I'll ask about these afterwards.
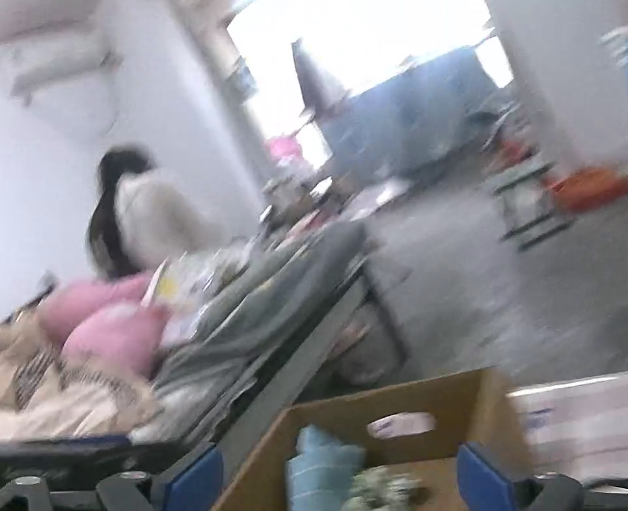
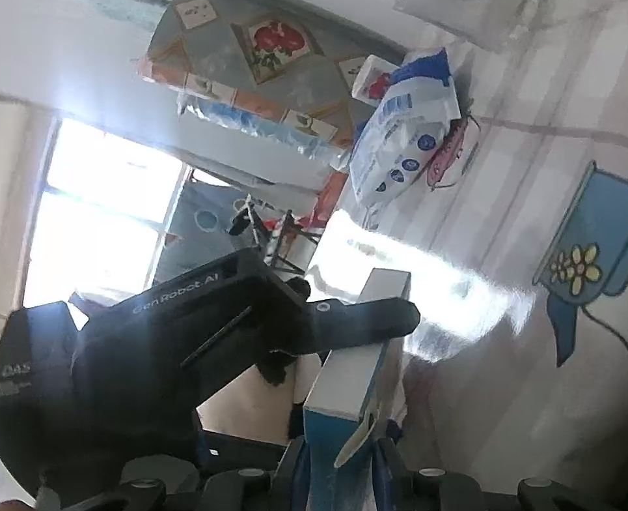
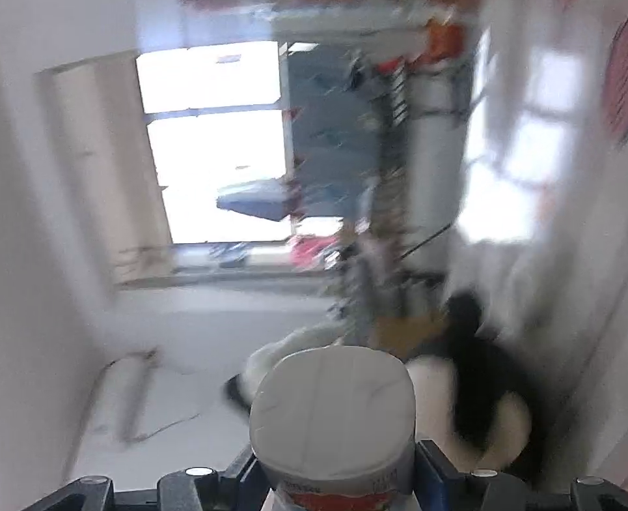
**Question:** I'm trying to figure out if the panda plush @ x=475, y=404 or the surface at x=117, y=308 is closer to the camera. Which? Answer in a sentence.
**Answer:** Comparing the panda plush @ x=475, y=404 with the surface at x=117, y=308, the nearer to the camera is the panda plush @ x=475, y=404.

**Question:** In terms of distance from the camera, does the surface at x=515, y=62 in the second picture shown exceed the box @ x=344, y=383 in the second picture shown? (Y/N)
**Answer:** Y

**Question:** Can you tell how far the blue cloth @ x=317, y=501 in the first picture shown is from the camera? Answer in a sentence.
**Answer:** The blue cloth @ x=317, y=501 in the first picture shown has a depth from the camera of 0.47m.

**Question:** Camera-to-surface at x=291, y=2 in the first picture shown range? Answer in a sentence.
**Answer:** The distance from the camera to the surface at x=291, y=2 in the first picture shown is 3.77m.

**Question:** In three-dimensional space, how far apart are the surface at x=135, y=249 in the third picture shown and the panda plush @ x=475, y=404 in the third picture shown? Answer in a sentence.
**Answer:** The distance of the surface at x=135, y=249 in the third picture shown from the panda plush @ x=475, y=404 in the third picture shown is about 4.40m.

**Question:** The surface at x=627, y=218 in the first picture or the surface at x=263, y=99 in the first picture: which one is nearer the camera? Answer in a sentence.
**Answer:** Of the surface at x=627, y=218 in the first picture and the surface at x=263, y=99 in the first picture, the lower depth value goes to the surface at x=627, y=218 in the first picture.

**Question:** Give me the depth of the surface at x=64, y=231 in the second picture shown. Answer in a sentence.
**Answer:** The surface at x=64, y=231 in the second picture shown sits 3.95m from the camera.

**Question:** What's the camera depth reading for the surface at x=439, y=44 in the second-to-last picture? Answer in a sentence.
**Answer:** The distance from the camera to the surface at x=439, y=44 in the second-to-last picture comes out to 0.42m.

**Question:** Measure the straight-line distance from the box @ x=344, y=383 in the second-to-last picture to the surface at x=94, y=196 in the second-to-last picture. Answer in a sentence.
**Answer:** The Euclidean distance from the box @ x=344, y=383 in the second-to-last picture to the surface at x=94, y=196 in the second-to-last picture measures 4.28m.

